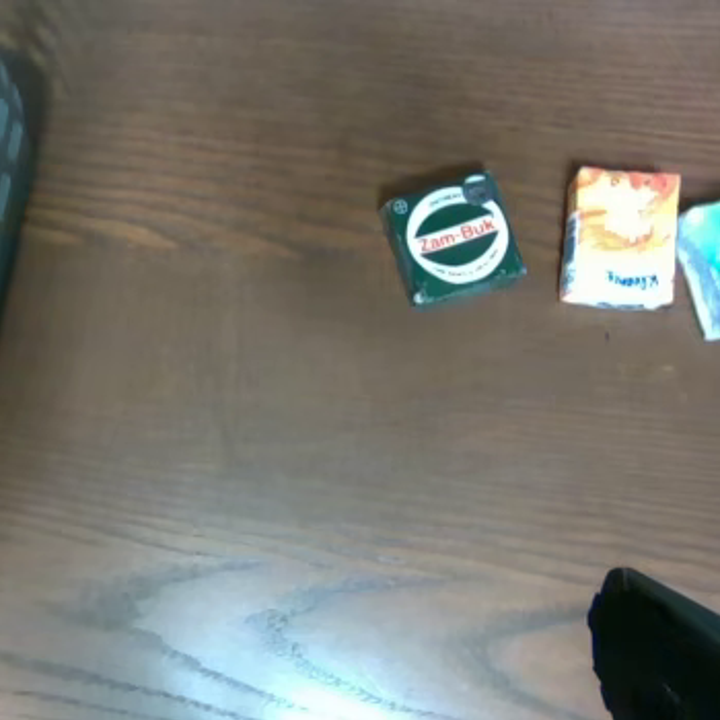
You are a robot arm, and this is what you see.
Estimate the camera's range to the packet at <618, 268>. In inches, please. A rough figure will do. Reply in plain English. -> It's 14 in away.
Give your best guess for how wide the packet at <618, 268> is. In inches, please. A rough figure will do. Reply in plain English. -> I'd say 2 in.
